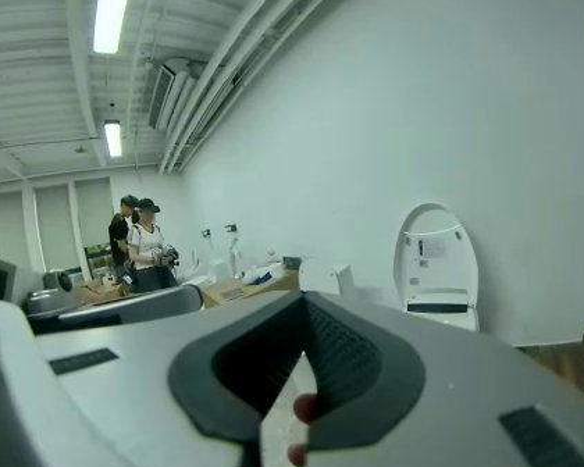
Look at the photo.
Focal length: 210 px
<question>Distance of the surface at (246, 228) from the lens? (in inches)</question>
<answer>~99.0 inches</answer>
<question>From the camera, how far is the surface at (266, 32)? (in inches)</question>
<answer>~47.4 inches</answer>
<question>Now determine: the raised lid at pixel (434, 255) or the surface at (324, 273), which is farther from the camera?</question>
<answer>the surface at (324, 273)</answer>
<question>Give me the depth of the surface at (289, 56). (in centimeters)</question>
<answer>~135.9 centimeters</answer>
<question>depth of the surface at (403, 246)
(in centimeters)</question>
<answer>~107.9 centimeters</answer>
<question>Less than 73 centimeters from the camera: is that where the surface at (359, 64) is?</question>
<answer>no</answer>
